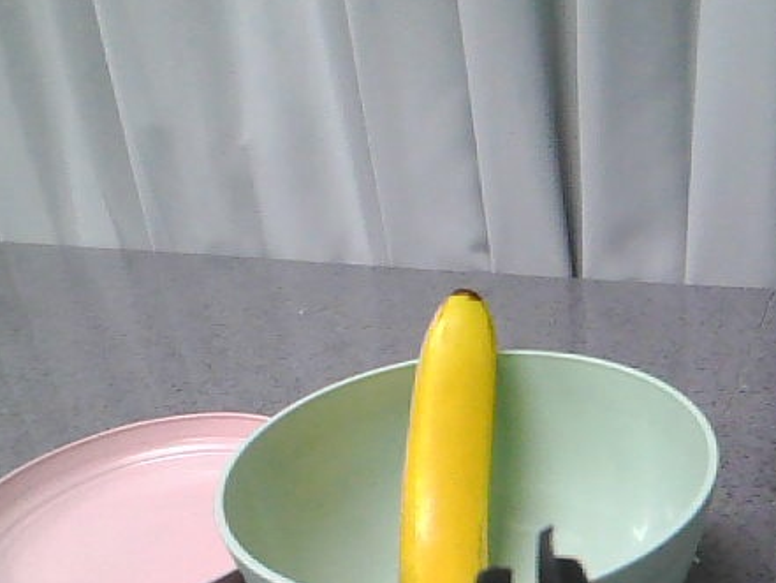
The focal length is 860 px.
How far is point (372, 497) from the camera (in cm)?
42.3
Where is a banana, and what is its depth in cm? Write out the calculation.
Location: (444, 511)
Opposite edges: (406, 443), (489, 447)
Apparent span = sqrt((489 - 406)^2 + (447 - 443)^2) = 83 px
Real span: about 3.8 cm
Distance = focal length * real span / apparent span = 860 * 3.8 / 83 = 39.4 cm
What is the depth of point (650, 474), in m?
0.40
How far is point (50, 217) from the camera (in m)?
1.07
